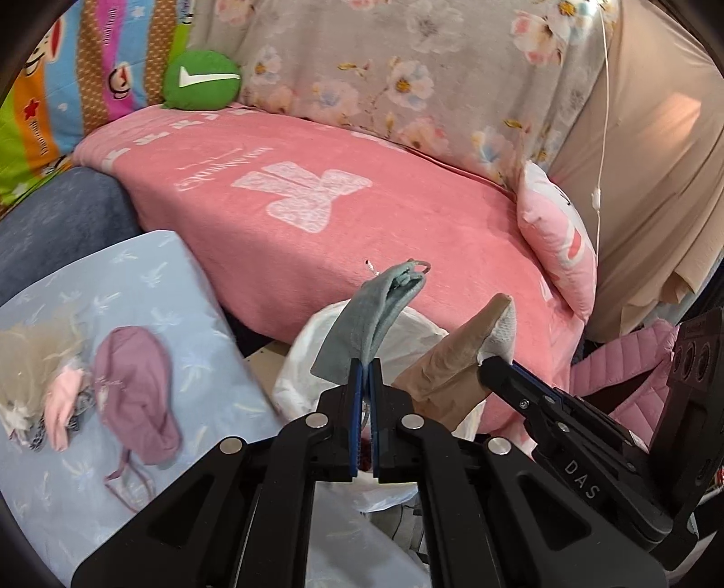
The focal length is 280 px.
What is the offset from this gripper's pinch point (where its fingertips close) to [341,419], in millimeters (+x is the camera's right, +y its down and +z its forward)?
(-8, 5, -48)

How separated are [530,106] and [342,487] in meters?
1.003

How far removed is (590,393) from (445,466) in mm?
866

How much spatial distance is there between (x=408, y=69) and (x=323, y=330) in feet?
2.735

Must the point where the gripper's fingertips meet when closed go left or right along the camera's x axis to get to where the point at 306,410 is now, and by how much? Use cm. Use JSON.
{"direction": "left", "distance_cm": 6.2}

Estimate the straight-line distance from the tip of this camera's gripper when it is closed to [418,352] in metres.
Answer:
0.303

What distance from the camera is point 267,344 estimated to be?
56.8 centimetres

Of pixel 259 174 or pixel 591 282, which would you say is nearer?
pixel 259 174

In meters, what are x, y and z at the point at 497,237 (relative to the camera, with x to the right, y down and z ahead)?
(0.299, -0.135, 0.589)

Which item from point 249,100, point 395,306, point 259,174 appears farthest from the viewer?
point 249,100

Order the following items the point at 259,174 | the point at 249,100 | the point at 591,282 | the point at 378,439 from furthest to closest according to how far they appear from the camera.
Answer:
the point at 249,100, the point at 591,282, the point at 259,174, the point at 378,439

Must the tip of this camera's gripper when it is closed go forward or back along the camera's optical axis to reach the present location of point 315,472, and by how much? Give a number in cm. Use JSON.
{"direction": "back", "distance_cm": 6.3}

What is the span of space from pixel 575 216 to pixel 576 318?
0.302 metres

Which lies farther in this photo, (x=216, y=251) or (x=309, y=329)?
(x=216, y=251)

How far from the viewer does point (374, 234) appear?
466mm

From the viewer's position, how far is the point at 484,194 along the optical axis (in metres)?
0.774

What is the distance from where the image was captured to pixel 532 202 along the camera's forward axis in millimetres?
538

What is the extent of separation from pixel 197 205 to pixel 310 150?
360 mm

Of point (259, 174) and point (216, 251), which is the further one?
point (259, 174)

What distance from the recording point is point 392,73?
2.234 ft

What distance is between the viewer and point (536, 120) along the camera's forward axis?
61.4 cm

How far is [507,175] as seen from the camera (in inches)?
31.62

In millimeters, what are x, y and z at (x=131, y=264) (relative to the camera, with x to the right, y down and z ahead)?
(-371, -49, 317)

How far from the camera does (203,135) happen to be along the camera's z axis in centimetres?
59.4

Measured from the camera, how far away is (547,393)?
0.121 meters

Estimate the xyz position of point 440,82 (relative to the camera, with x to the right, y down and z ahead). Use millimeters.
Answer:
(224, -663, 655)

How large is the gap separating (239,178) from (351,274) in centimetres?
31.3
